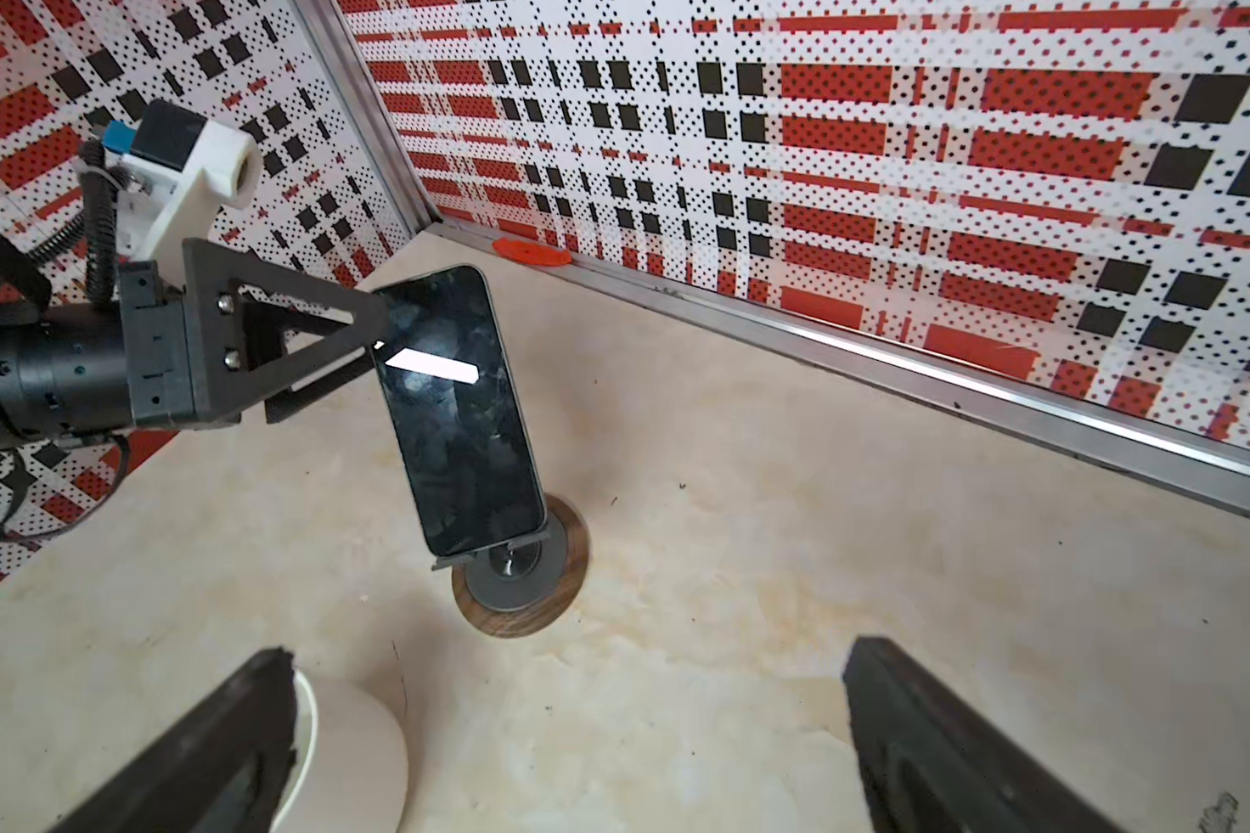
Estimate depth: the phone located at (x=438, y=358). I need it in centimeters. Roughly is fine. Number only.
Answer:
32
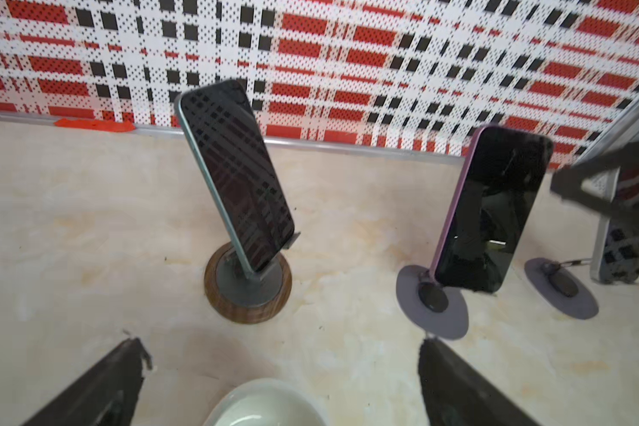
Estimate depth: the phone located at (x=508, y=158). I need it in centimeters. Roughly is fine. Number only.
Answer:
25
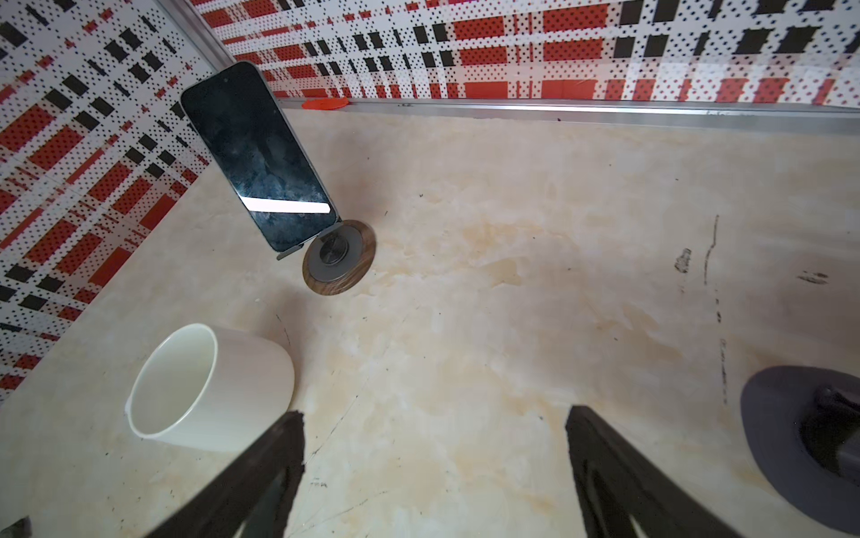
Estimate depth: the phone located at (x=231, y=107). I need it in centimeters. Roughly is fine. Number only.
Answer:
26
